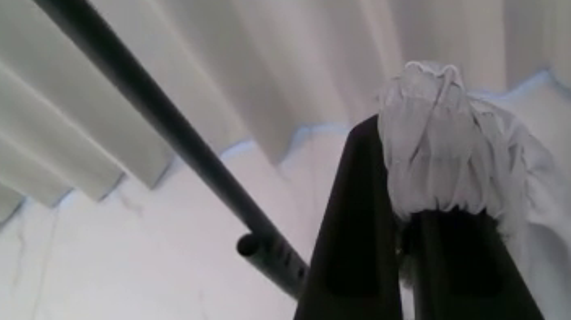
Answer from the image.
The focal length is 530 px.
Taking depth into account, point (293, 174) and point (67, 273) are 0.69 meters apart.
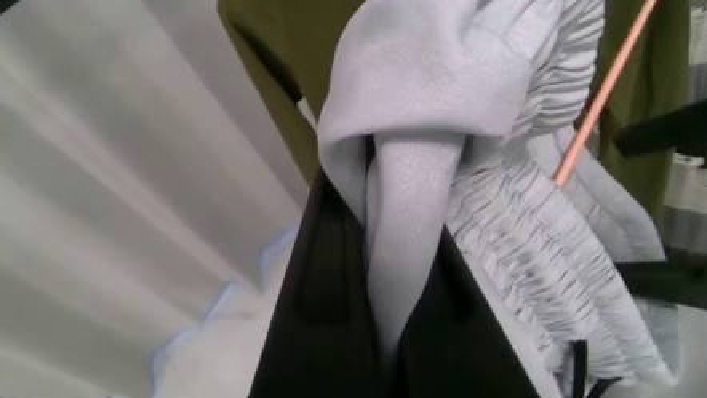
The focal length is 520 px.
Taking depth into account, point (106, 66) and point (18, 229) are 0.38 meters apart.
